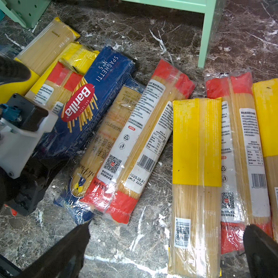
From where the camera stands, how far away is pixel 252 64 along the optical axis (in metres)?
0.299

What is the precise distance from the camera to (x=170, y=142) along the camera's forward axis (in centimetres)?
30.5

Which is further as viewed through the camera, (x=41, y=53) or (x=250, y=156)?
(x=41, y=53)

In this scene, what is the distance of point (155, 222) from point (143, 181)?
7.0 centimetres

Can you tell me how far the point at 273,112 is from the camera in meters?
0.237

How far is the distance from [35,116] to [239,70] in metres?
0.365

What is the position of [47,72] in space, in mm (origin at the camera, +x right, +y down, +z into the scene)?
(-202, -141, 402)

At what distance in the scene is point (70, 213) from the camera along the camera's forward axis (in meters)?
0.313

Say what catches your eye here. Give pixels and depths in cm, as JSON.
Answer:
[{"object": "yellow-banded pack", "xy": [196, 144], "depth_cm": 24.7}]

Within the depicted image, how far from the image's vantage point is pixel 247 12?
337mm

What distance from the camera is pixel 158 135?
282mm

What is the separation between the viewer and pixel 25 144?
220 millimetres

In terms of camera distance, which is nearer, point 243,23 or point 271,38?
point 271,38

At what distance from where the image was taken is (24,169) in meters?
0.236

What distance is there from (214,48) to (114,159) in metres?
0.314

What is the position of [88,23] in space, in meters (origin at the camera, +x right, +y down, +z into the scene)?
(-0.129, -0.289, 0.458)

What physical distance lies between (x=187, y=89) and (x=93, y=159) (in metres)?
0.219

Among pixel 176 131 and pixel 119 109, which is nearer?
pixel 176 131
